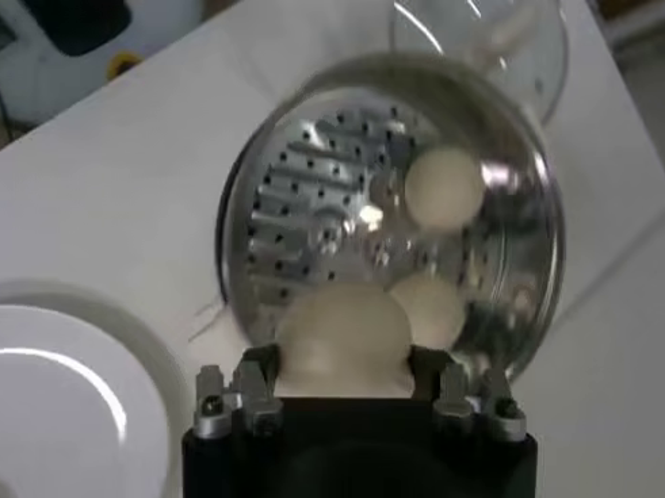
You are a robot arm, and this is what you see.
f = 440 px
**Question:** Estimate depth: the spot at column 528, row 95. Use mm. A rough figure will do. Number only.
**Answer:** 633

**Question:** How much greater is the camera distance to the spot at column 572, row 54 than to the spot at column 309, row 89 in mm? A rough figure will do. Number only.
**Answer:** 344

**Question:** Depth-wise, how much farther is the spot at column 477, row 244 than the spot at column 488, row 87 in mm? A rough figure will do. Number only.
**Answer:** 83

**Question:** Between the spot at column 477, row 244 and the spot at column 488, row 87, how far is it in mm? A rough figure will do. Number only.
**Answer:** 152

